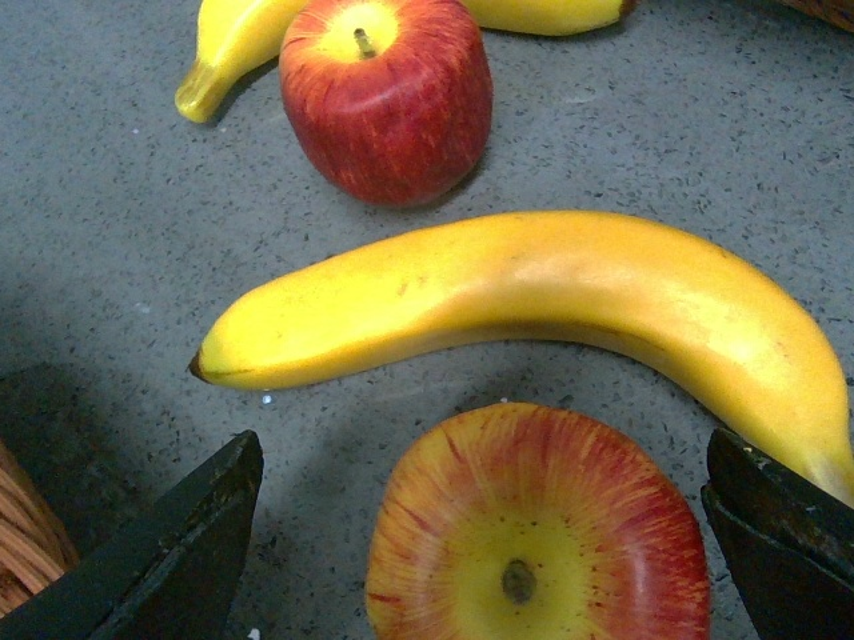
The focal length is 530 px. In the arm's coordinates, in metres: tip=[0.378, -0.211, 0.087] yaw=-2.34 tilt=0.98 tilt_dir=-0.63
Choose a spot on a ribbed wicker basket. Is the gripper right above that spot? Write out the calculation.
Ribbed wicker basket: at (36, 550)
Where the gripper would land: (473, 439)
Error right in the image ≈ -0.111 m
Error up in the image ≈ -0.019 m
Image right, in the arm's axes = (cos(yaw), sin(yaw)) = (cos(-2.34), sin(-2.34)) = (-0.696, -0.718)
Image up, in the arm's axes = (-sin(yaw), cos(yaw)) = (0.718, -0.696)
Move = error right * image right + error up * image up = -0.111 * (-0.696, -0.718) + (-0.019) * (0.718, -0.696) = (0.064, 0.093) m
Target = tip + move = (0.378, -0.211) + (0.064, 0.093) = (0.442, -0.118) m
Length of the move = sqrt(0.064^2 + 0.093^2) = 0.113 m
Lined up (within 0.02 m)? 0.113 >= 0.02, so no
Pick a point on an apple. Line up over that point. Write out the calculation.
Apple: at (387, 80)
Where the gripper would land: (473, 439)
Error right in the image ≈ -0.021 m
Error up in the image ≈ 0.102 m
Image right, in the arm's axes = (cos(yaw), sin(yaw)) = (cos(-2.34), sin(-2.34)) = (-0.696, -0.718)
Image up, in the arm's axes = (-sin(yaw), cos(yaw)) = (0.718, -0.696)
Move = error right * image right + error up * image up = -0.021 * (-0.696, -0.718) + 0.102 * (0.718, -0.696) = (0.088, -0.056) m
Target = tip + move = (0.378, -0.211) + (0.088, -0.056) = (0.466, -0.267) m
Length of the move = sqrt(0.088^2 + (-0.056)^2) = 0.104 m
Lined up already (within 0.02 m)? 0.104 >= 0.02, so no
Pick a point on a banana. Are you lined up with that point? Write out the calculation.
Banana: at (635, 287)
Where the gripper would land: (473, 439)
Error right in the image ≈ 0.041 m
Error up in the image ≈ 0.047 m
Image right, in the arm's axes = (cos(yaw), sin(yaw)) = (cos(-2.34), sin(-2.34)) = (-0.696, -0.718)
Image up, in the arm's axes = (-sin(yaw), cos(yaw)) = (0.718, -0.696)
Move = error right * image right + error up * image up = 0.041 * (-0.696, -0.718) + 0.047 * (0.718, -0.696) = (0.005, -0.062) m
Target = tip + move = (0.378, -0.211) + (0.005, -0.062) = (0.383, -0.273) m
Length of the move = sqrt(0.005^2 + (-0.062)^2) = 0.062 m
Lined up (within 0.02 m)? 0.062 >= 0.02, so no
